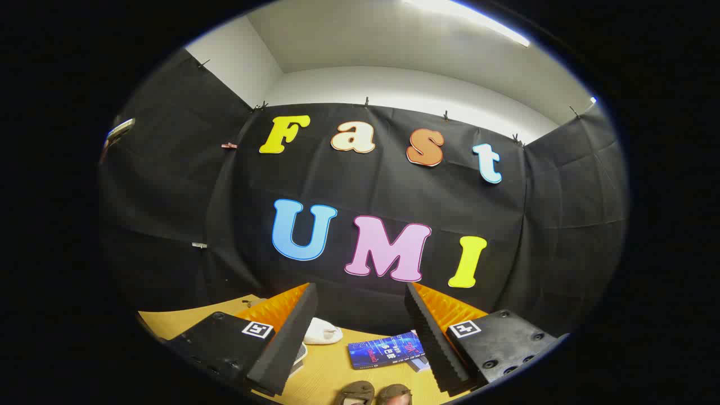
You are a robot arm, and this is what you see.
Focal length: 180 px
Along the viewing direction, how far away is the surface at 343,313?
About 29.7 in.

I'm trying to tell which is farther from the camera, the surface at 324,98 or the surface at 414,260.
My answer is the surface at 324,98.

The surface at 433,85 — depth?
The depth is 39.5 in.

